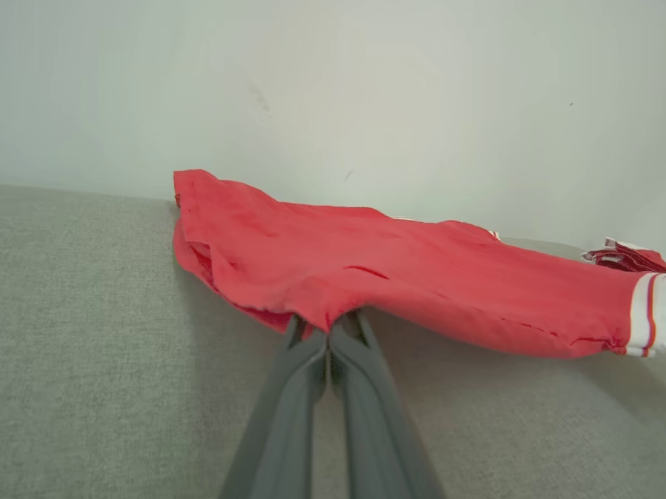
Question: In the actual world, point x=313, y=191 is how far from point x=388, y=152, in inches? Leave out the unit.
Answer: 5

Question: Quick one: depth of point x=648, y=281, in inches? Leave out the unit.
Answer: 11

Question: Please estimate how far point x=555, y=25 lies from point x=648, y=281. I need it in inches. Leave out the unit.
Answer: 18

Question: Tell me the distance between point x=194, y=124 and point x=202, y=443. I need it in inches. Leave out the unit.
Answer: 16

Question: How far from the camera would you say point x=194, y=124 is, in inches? Leave out the unit.
Answer: 18

Question: Estimate the camera's range to point x=466, y=100. I need it in inches. Leave out the unit.
Answer: 23

Question: How far does point x=313, y=191 lie from the point of view of this shot, in inches? Leave out the unit.
Answer: 23

